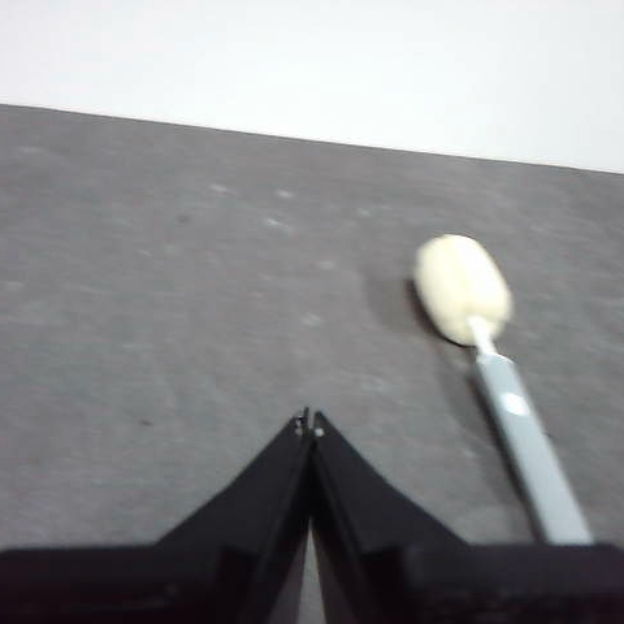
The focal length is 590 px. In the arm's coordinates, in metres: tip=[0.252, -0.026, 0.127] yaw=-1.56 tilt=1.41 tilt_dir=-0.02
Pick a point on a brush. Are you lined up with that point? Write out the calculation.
Brush: pixel (494, 365)
Where the gripper would land, going straight down: below the picture
Offset right in the picture ~ 0.123 m
Offset up in the picture ~ 0.179 m
Picture right, in the arm's axes = (cos(yaw), sin(yaw)) = (cos(-1.56), sin(-1.56)) = (0.011, -1.000)
Picture up, in the arm's axes = (-sin(yaw), cos(yaw)) = (1.000, 0.011)
Move = offset right * picture right + offset up * picture up = 0.123 * (0.011, -1.000) + 0.179 * (1.000, 0.011) = (0.180, -0.121) m
Goal = tip + move = (0.252, -0.026) + (0.180, -0.121) = (0.432, -0.147) m
Distance to move = sqrt(0.180**2 + (-0.121)**2) = 0.217 m
Lined up (within 0.02 m)? 0.217 >= 0.02, so no
